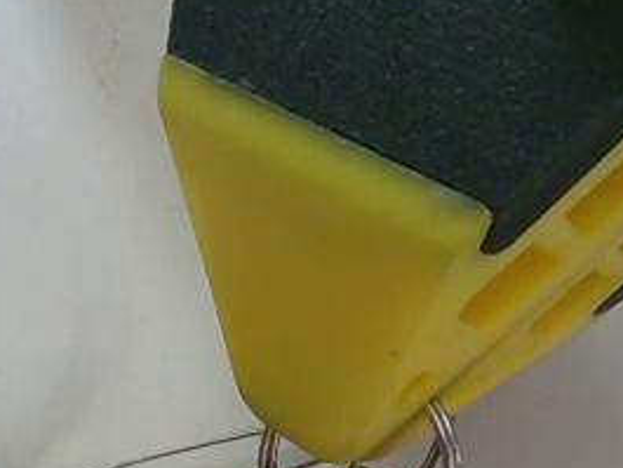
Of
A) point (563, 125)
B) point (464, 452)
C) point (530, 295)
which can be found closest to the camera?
point (563, 125)

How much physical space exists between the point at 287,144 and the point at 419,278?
0.015 meters

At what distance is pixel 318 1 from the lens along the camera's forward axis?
0.077m

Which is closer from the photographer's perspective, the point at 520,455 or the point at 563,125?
the point at 563,125

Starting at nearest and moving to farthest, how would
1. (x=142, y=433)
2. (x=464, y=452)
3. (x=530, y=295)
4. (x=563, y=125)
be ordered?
(x=563, y=125), (x=530, y=295), (x=142, y=433), (x=464, y=452)

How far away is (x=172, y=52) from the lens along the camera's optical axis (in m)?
0.083

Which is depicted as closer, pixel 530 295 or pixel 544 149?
pixel 544 149

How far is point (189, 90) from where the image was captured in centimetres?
8.2

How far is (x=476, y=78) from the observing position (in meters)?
0.069

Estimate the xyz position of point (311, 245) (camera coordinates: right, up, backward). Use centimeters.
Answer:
(0.0, -0.1, -7.9)

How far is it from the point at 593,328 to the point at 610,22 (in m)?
0.346

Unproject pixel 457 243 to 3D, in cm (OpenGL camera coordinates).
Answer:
(1.1, -0.1, -6.9)

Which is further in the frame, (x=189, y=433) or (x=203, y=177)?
(x=189, y=433)

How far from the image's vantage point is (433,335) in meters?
0.080

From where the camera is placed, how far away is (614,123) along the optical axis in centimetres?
6.6

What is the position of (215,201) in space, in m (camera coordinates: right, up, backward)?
(-0.008, 0.003, -0.085)

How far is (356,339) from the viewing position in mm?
82

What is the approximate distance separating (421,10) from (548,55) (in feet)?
0.036

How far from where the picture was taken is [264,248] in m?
0.083

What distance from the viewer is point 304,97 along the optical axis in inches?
3.00

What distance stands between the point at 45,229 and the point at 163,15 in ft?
0.284

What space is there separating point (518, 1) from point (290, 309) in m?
0.034
